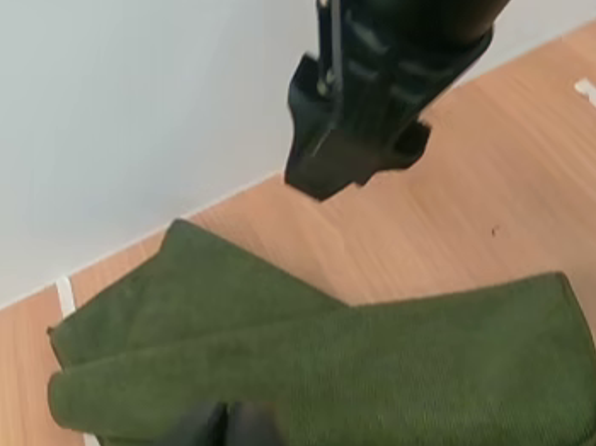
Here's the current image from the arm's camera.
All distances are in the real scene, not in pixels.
The distance separating the point at (406, 28) and the point at (593, 307) is roughly 0.241 m.
Along the camera's viewing axis, the point at (486, 268) is 0.406 m out.
As the crow flies, the point at (62, 92) to the point at (486, 268) is 0.304 m.
